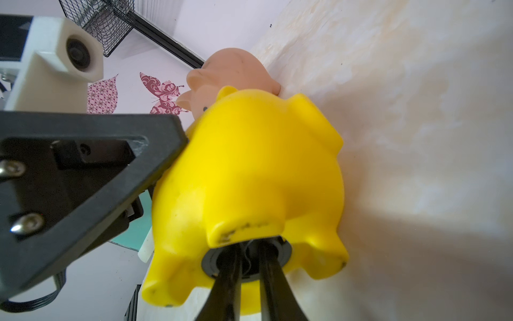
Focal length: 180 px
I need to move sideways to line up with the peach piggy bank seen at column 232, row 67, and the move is 2.3 cm left.
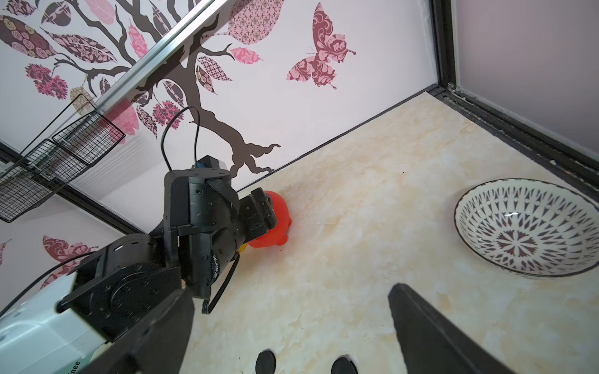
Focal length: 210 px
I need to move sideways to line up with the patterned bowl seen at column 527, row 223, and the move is 29.2 cm right.
